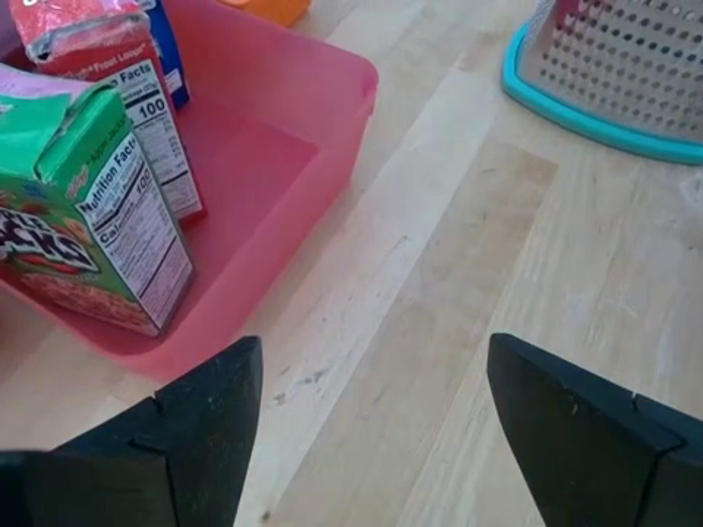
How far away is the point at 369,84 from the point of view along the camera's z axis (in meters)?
0.240

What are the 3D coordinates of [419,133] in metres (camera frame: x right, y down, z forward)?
(0.044, -0.084, 0.311)

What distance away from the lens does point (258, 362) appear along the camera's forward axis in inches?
3.84

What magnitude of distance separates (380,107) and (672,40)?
0.167 metres

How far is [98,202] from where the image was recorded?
14.9 centimetres

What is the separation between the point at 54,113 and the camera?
13.7 centimetres

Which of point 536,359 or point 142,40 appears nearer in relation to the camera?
point 536,359

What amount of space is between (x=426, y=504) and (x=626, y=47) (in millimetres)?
270

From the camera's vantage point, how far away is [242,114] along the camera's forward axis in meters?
0.307

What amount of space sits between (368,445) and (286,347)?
2.36 inches

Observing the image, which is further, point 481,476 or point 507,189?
point 507,189

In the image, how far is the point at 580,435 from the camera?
0.074 m

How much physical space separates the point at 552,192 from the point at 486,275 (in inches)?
3.01

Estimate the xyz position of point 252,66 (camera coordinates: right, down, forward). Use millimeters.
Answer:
(-58, -115, 275)

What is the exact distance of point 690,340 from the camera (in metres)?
0.247

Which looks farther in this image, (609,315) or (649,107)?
(649,107)

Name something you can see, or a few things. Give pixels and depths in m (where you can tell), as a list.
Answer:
- red box (107, 73)
- green cereal box (31, 191): 0.134 m
- pink tray (325, 132)

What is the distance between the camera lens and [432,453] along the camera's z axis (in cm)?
21.1
